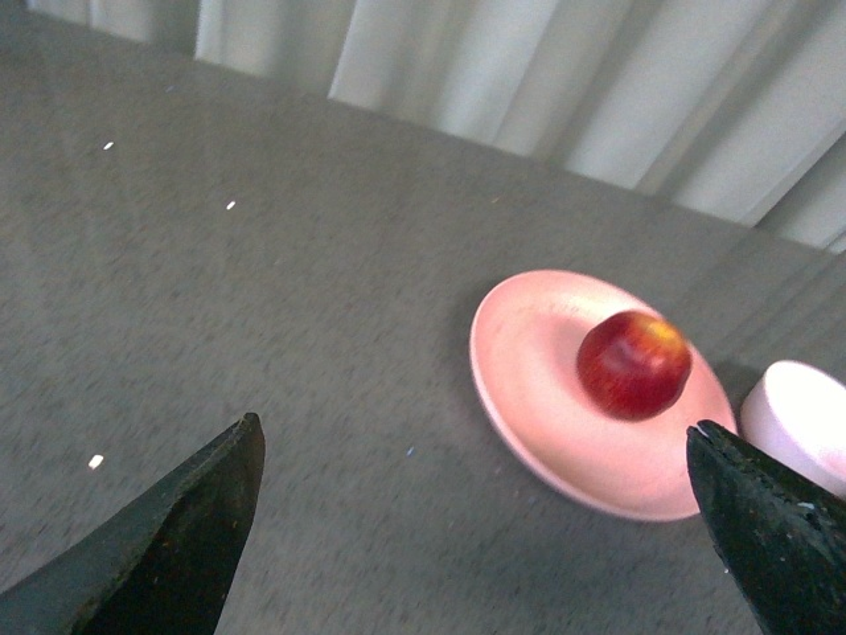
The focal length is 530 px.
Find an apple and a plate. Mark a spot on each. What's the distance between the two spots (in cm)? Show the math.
Apple: at (632, 360), depth ≈ 37.2 cm
Plate: at (624, 468), depth ≈ 37.9 cm
Offset in the image plane ≈ 7.9 cm
Depth offset = 37.9 - 37.2 = 0.7 cm
Straight-line distance = sqrt(offset in the image plane^2 + depth offset^2) = sqrt(7.9^2 + 0.7^2) = 7.9 cm
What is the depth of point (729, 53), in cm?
56.8
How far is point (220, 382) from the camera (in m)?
0.333
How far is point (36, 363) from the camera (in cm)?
30.6
